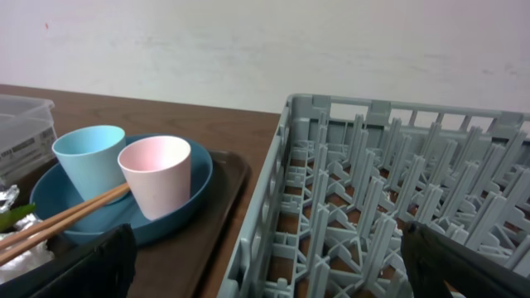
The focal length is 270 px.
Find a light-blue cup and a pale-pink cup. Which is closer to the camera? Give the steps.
Light-blue cup: pixel (84, 161), depth ≈ 28.7 cm
Pale-pink cup: pixel (155, 158), depth ≈ 32.4 cm
Depths: 28.7 < 32.4
Closer: light-blue cup
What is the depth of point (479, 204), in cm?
35.0
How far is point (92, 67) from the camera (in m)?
0.682
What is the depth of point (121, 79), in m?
0.678
